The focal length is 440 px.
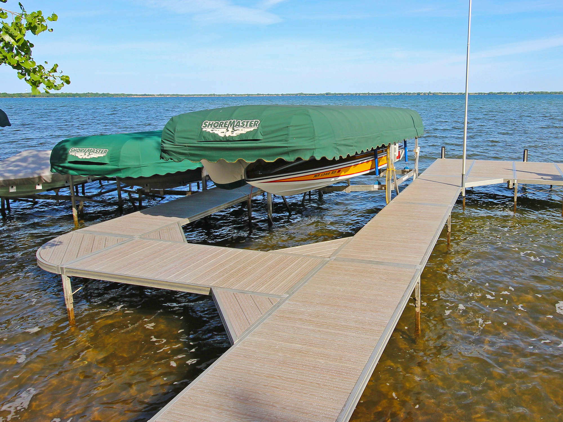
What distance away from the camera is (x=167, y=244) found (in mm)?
7910

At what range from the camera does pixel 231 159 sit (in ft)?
25.0

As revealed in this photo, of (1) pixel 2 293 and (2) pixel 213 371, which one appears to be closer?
(2) pixel 213 371

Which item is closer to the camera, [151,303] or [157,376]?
[157,376]

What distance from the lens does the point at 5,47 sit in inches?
184

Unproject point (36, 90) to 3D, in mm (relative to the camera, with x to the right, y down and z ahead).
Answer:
(-2711, -1334, 4812)

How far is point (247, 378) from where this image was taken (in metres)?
3.91

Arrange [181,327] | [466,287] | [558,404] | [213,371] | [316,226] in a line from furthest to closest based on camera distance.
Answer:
[316,226]
[466,287]
[181,327]
[558,404]
[213,371]

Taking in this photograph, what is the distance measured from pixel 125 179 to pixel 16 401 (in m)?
7.55

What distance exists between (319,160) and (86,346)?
6424mm

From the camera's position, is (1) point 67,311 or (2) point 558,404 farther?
(1) point 67,311

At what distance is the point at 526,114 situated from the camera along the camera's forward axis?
63344 mm

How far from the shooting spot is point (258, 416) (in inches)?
134

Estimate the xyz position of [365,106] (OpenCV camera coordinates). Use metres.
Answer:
(2.00, -2.47, 10.31)

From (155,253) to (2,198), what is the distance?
912 cm

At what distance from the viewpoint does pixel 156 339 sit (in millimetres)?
6508

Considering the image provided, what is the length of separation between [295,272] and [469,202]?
10.5m

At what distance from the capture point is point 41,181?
12.4m

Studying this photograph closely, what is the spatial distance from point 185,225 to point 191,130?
5.34 metres

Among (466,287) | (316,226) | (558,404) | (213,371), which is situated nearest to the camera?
(213,371)

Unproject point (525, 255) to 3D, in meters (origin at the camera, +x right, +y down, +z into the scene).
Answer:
(5.43, 0.99, 9.70)

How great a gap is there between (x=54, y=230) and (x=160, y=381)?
335 inches

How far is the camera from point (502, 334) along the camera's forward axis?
21.4 ft
